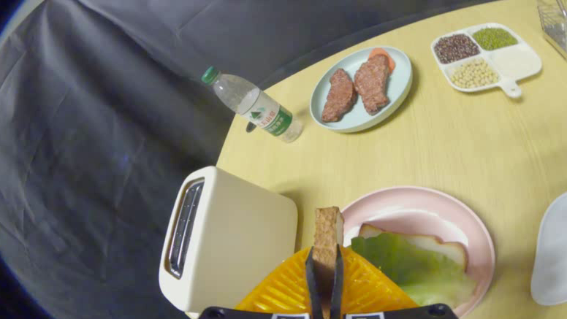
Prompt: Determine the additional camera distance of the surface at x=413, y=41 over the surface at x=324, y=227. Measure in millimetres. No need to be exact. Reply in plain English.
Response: Just about 230 mm.

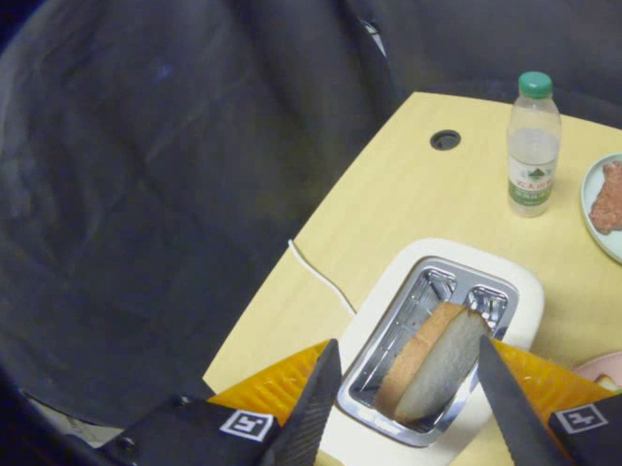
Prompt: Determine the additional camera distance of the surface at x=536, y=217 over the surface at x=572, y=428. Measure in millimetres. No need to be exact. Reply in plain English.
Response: Just about 295 mm.

